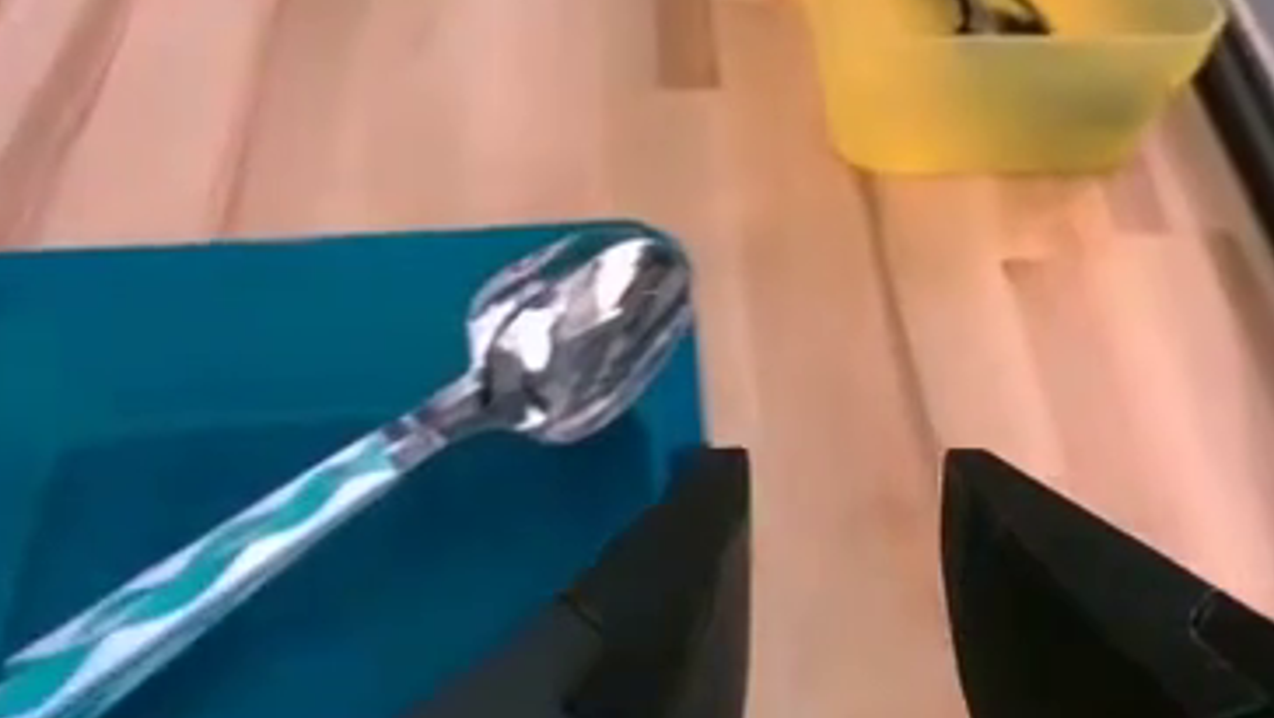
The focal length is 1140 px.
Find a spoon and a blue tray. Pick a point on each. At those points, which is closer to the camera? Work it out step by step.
Spoon: pixel (579, 316), depth ≈ 27.0 cm
Blue tray: pixel (106, 390), depth ≈ 30.2 cm
Compare the depths: 27.0 < 30.2
Closer: spoon
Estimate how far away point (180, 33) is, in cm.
42.0
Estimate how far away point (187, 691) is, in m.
0.274
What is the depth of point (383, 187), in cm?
38.1
